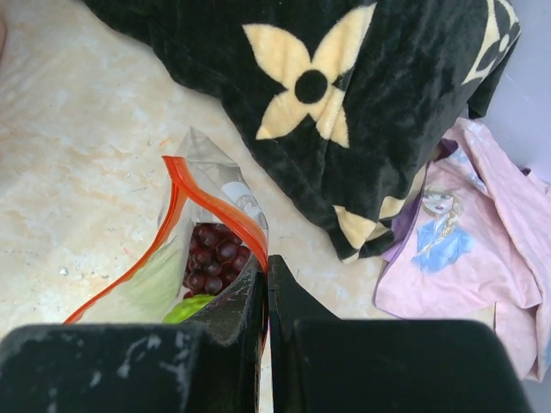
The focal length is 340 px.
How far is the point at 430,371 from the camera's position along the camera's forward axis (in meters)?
0.03

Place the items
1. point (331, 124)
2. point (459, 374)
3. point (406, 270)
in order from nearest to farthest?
point (459, 374) → point (331, 124) → point (406, 270)

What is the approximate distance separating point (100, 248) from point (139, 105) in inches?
7.10

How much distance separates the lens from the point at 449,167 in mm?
493

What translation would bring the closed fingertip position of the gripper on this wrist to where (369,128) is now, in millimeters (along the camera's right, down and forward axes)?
(98, -101, 188)

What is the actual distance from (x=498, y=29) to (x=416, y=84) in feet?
0.44

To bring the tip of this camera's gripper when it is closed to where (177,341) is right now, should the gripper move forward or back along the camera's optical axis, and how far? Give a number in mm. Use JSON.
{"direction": "back", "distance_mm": 116}

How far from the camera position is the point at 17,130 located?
0.38 m

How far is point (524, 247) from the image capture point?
1.589 ft

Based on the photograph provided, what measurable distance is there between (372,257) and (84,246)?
0.37 m

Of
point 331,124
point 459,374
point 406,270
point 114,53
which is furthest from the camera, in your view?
point 406,270

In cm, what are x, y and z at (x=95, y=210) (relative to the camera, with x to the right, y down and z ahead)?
(-20.8, 0.1, 38.7)

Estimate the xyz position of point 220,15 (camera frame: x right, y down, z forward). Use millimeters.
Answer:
(-52, -185, 319)

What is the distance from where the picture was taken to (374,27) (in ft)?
1.01

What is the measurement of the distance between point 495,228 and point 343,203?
10.80 inches

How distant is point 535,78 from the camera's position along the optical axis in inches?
18.23

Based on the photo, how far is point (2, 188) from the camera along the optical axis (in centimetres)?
36.5

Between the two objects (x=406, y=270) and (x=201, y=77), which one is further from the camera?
(x=406, y=270)

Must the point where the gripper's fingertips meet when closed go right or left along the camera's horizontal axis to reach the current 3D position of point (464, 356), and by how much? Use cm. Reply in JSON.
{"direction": "right", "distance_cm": 2.2}

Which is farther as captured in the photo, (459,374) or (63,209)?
(63,209)

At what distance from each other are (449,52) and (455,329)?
379 mm

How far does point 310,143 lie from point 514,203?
36.1 cm

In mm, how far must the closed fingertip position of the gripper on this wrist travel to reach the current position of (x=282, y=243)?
296

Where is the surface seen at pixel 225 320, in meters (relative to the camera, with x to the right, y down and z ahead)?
(-0.011, 0.024, 0.074)

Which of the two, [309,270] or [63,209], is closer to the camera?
[63,209]

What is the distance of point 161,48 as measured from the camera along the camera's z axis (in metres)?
0.38

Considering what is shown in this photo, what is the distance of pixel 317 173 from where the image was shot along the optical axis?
1.232ft
